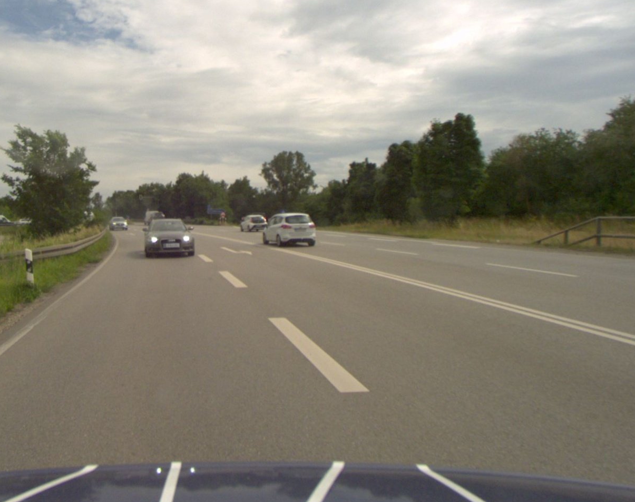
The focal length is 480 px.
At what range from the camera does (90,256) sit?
15.6 metres

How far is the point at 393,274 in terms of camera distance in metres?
13.5

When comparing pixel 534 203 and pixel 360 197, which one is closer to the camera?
pixel 534 203

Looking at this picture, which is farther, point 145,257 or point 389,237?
point 389,237

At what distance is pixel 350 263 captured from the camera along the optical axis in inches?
636

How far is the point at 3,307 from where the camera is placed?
23.9 ft

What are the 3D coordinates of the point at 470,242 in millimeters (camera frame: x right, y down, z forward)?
(6672, -474, 25865)

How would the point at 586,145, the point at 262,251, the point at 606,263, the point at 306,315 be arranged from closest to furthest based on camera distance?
the point at 306,315, the point at 606,263, the point at 262,251, the point at 586,145

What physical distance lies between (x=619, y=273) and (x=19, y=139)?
2916cm

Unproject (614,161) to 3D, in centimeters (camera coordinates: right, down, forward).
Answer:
(1851, -611, 3865)

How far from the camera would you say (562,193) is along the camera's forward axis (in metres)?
44.3

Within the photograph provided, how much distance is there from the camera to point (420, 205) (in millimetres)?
39082

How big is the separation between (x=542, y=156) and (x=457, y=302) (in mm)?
40390

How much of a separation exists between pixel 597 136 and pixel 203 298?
37950 millimetres

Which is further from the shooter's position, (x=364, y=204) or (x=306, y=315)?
(x=364, y=204)

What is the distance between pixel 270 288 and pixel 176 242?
8.37 metres

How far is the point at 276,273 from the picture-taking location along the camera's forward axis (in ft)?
43.9

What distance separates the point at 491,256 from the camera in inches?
727

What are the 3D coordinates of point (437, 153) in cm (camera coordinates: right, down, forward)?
(796, -711, 3840)

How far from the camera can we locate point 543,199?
45.2 metres

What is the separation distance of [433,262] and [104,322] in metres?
11.6

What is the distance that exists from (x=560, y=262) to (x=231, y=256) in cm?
1028

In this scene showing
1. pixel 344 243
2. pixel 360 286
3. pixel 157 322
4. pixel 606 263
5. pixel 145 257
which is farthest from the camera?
pixel 344 243
